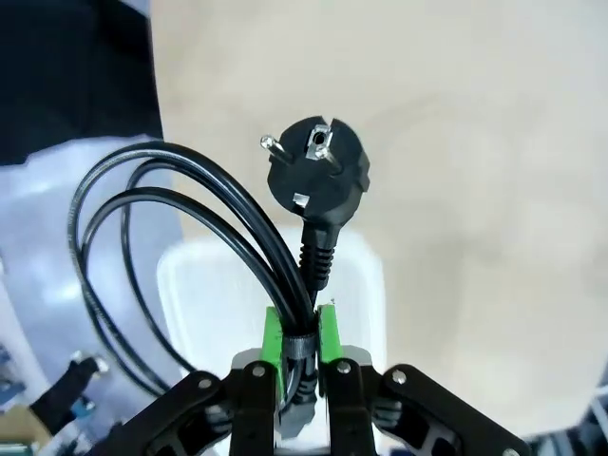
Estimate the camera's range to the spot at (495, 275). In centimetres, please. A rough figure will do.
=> It's about 35 cm away.
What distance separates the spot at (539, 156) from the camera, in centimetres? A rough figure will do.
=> It's roughly 30 cm from the lens.
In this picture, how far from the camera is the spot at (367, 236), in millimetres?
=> Looks like 367 mm.
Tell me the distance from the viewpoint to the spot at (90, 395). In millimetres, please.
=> 2209 mm or so.
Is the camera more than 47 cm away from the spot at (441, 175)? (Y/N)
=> N
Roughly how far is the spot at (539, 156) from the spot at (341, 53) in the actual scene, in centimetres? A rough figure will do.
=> Somewhere around 23 cm.
